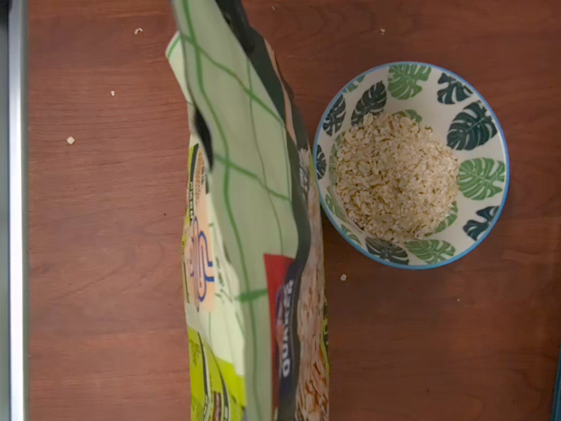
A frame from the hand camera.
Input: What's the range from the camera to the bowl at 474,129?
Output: roughly 10.1 inches
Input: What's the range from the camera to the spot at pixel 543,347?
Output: roughly 11.1 inches
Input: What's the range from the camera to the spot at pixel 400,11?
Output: roughly 12.2 inches
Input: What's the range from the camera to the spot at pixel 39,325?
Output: roughly 10.4 inches
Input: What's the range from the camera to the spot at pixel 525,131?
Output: roughly 11.9 inches
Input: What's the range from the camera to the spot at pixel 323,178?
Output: roughly 10.0 inches
